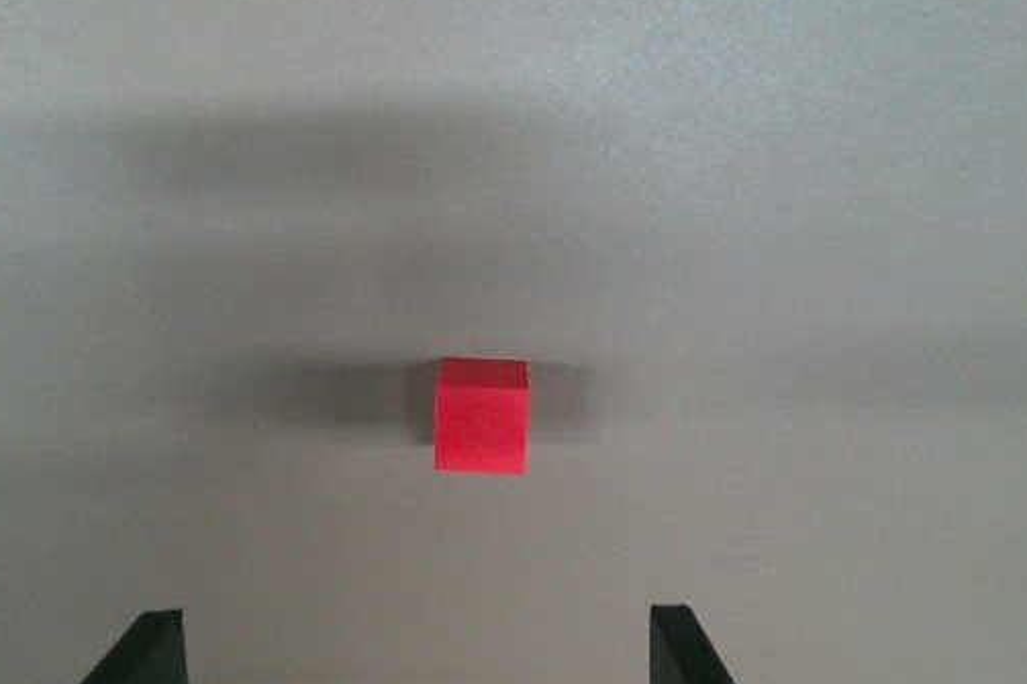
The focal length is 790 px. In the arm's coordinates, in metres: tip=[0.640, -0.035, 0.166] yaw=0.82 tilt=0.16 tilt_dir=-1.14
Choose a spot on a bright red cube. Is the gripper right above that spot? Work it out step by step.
Bright red cube: at (482, 415)
Where the gripper would land: (459, 399)
Offset right in the image ≈ 0.009 m
Offset up in the image ≈ -0.007 m
Image right, in the arm's axes = (cos(yaw), sin(yaw)) = (cos(0.82), sin(0.82)) = (0.682, 0.731)
Image up, in the arm's axes = (-sin(yaw), cos(yaw)) = (-0.731, 0.682)
Move = offset right × image right + offset up × image up = 0.009 × (0.682, 0.731) + (-0.007) × (-0.731, 0.682) = (0.011, 0.002) m
New position = tip + move = (0.640, -0.035) + (0.011, 0.002) = (0.651, -0.033) m
Distance to move = √(0.011² + 0.002²) = 0.011 m
Lined up (within 0.02 m)? 0.011 < 0.02, so yes
